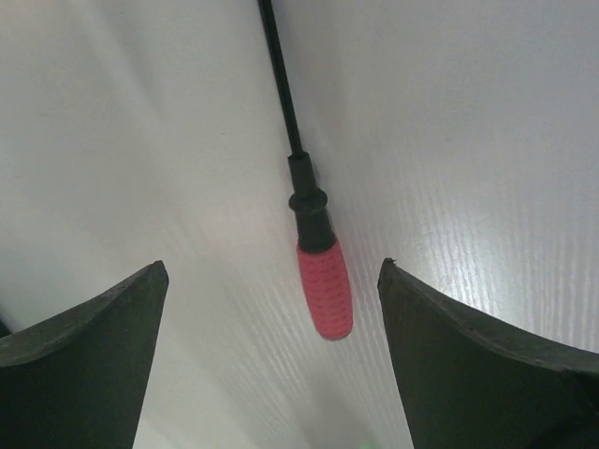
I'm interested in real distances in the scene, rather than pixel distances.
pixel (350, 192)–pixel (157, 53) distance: 0.091 m
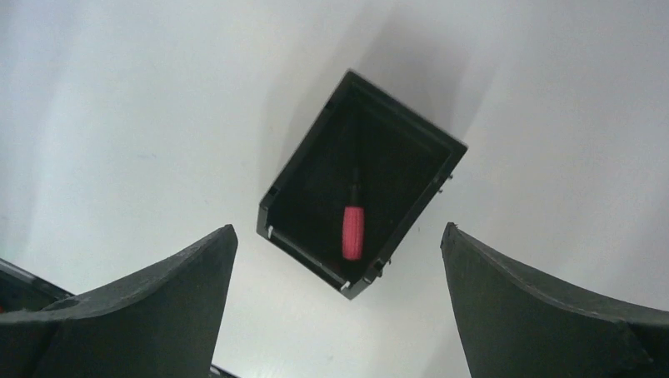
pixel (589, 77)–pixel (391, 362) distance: 0.352 m
